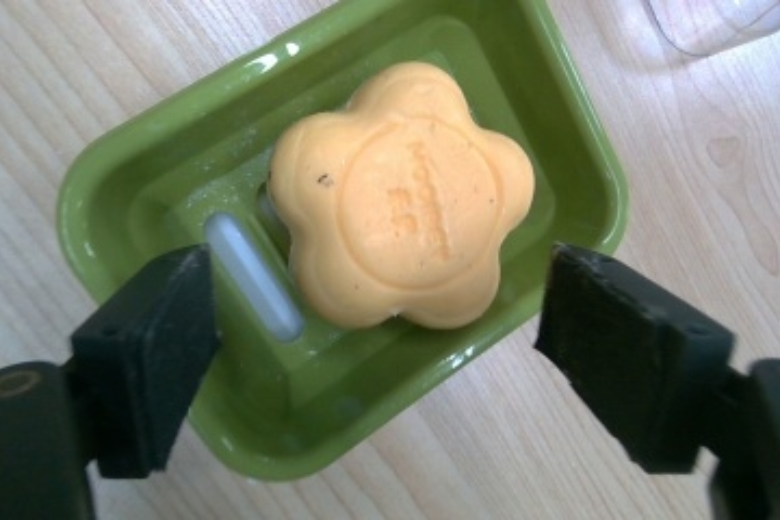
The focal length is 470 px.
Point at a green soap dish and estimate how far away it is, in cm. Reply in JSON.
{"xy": [297, 395], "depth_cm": 13.6}
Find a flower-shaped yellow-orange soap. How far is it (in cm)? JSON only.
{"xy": [401, 185], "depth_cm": 10.5}
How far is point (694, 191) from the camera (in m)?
0.175
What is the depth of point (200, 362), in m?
0.088
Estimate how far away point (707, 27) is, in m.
0.165
